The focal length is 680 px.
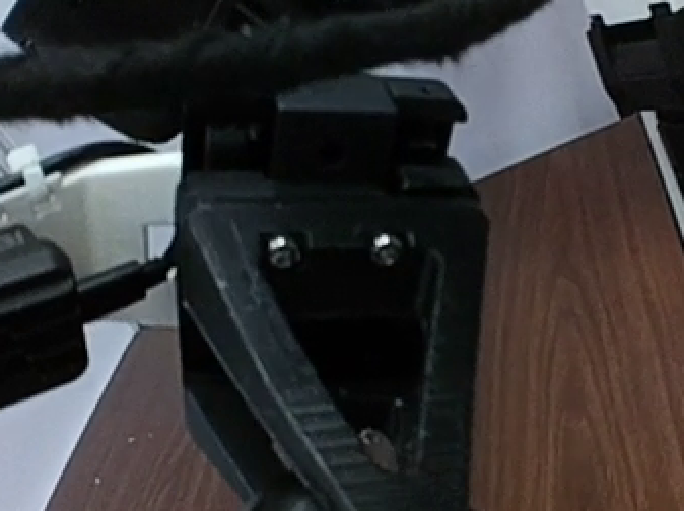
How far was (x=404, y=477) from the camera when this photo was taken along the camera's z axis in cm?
10.5

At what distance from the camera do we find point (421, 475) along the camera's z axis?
4.16 inches

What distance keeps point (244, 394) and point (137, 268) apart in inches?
1.94

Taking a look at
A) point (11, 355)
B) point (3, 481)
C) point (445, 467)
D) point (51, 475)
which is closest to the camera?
point (445, 467)

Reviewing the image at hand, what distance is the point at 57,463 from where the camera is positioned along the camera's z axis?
2.523 feet

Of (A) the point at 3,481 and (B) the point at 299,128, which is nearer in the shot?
(B) the point at 299,128

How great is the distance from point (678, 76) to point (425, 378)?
12.84 inches

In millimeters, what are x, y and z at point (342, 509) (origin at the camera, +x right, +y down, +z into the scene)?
(-1, 39, 100)

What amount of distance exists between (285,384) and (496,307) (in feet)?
1.329

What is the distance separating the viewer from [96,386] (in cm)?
86.0

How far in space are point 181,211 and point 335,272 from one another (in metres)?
0.034

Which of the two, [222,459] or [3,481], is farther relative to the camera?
[3,481]

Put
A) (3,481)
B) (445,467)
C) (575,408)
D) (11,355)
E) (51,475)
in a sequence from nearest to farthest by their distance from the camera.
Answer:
(445,467)
(11,355)
(575,408)
(3,481)
(51,475)

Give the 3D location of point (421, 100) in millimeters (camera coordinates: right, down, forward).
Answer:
(17, -35, 149)

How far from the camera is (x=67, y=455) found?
0.787m

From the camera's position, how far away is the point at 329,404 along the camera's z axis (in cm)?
11.3

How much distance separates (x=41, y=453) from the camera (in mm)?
758

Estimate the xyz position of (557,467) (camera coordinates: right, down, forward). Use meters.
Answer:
(0.118, 0.120, 0.357)

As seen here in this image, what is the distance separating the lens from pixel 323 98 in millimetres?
145

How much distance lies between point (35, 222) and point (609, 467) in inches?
12.05

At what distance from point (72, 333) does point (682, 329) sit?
1.146ft

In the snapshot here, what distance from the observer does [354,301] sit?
141mm

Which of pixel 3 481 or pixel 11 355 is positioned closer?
pixel 11 355
